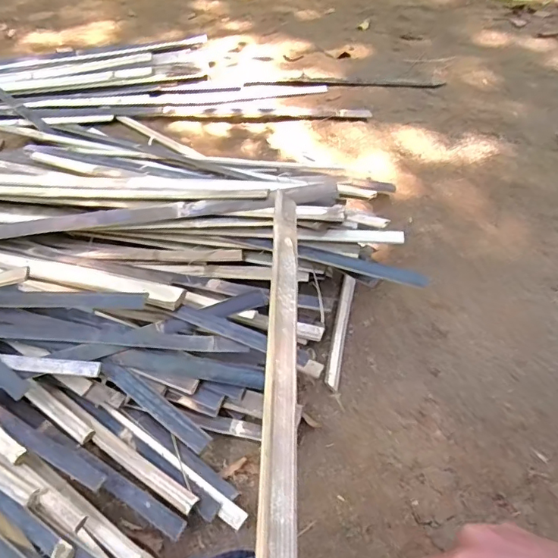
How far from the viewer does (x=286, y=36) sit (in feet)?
6.353

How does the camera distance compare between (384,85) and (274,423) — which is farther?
(384,85)

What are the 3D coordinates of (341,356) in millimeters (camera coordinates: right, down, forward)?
(110, 141, 916)

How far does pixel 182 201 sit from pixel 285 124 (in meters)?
0.662

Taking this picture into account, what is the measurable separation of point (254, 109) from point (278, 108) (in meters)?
0.075

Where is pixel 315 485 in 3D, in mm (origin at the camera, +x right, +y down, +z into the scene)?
(53, 320, 779)

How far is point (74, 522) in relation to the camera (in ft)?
2.052

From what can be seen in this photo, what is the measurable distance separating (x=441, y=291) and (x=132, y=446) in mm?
670

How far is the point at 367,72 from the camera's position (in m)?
1.691

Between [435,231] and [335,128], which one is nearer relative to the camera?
[435,231]

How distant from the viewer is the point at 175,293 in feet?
2.721

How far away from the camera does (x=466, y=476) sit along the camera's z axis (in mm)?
799

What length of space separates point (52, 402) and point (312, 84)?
4.198 feet

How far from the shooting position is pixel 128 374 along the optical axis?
788 mm

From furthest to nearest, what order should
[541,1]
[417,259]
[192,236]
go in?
[541,1], [417,259], [192,236]

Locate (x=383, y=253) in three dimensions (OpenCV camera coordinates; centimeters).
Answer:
(21.7, -5.4, 107.9)

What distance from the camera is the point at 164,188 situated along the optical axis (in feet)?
3.164

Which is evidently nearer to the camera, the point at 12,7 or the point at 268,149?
the point at 268,149

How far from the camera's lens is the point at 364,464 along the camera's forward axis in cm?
80.2

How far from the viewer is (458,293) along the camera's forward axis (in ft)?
3.459

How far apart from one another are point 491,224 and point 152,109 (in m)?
1.021

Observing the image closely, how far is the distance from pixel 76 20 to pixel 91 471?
2.121 m

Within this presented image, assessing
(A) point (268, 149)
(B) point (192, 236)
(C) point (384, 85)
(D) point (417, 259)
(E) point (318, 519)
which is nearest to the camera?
(E) point (318, 519)
